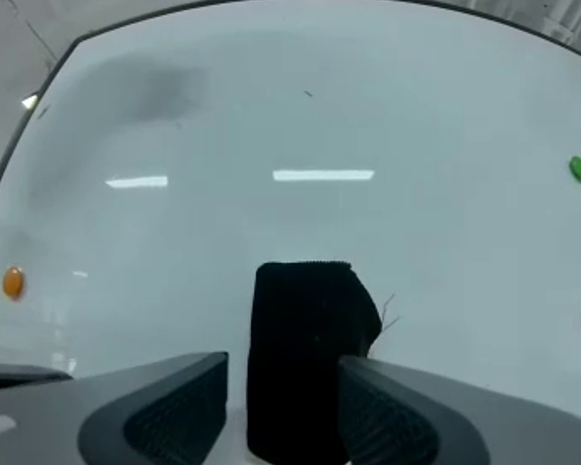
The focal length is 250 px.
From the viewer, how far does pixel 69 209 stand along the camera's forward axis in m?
0.196

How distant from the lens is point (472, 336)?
15.4 centimetres

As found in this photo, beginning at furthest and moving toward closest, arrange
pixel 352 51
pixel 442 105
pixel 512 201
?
pixel 352 51 > pixel 442 105 > pixel 512 201

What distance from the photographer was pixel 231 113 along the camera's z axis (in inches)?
8.93

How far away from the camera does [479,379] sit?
0.470 feet

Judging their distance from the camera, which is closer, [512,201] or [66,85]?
[512,201]

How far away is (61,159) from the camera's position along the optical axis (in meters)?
0.220

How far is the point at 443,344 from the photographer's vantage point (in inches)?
6.04

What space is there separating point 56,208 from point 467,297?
373 millimetres

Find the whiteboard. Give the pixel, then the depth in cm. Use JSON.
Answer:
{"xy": [445, 224], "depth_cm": 18.4}

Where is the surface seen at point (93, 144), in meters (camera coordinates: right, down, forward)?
(-0.213, -0.096, 0.224)

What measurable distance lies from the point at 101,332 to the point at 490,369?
29.0cm

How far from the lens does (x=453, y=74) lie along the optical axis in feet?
0.815

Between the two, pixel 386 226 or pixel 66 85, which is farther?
pixel 66 85

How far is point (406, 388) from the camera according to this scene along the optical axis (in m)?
0.067

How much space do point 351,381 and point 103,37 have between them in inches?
22.86

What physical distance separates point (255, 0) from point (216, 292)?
438 millimetres

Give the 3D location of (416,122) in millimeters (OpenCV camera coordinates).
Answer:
(122, -105, 220)
